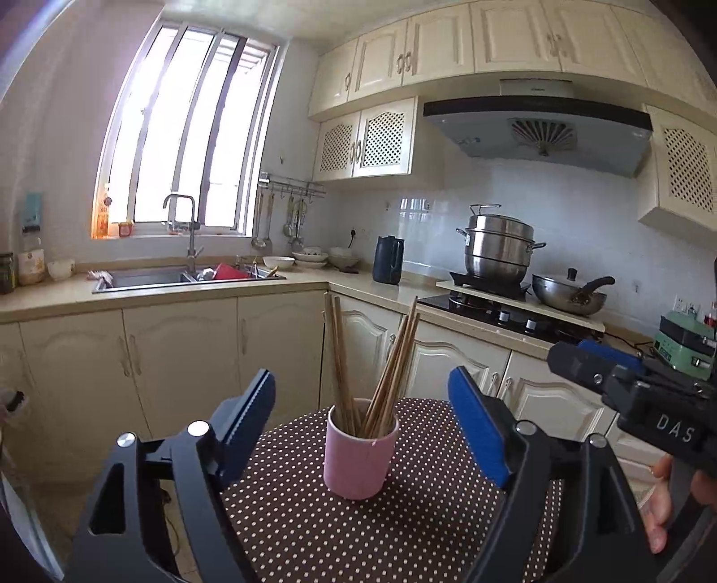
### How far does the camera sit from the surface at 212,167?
about 130.3 cm

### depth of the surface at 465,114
about 80.6 cm

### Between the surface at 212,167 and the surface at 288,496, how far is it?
about 163.8 cm

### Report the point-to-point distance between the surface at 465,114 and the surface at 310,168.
about 113.8 cm

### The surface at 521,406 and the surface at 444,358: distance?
about 31.5 cm

